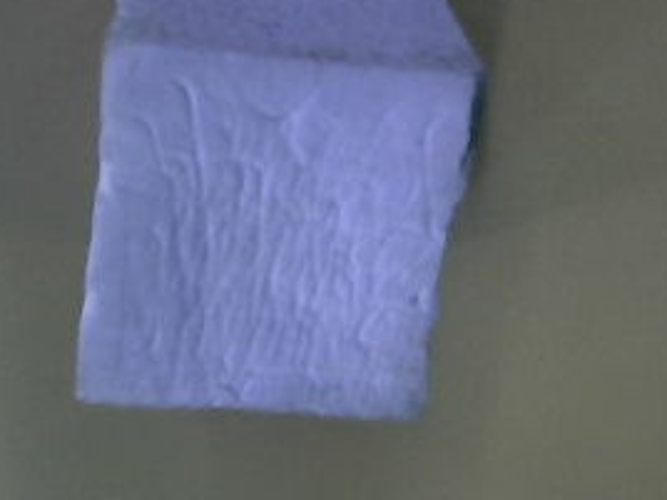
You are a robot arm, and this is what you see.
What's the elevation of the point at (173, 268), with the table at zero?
It's 5.8 cm up.

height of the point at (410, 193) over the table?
Its height is 5.9 cm.

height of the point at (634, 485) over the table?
It's 0.0 cm up.

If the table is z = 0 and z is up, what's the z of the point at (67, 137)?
Its height is 0.0 cm.

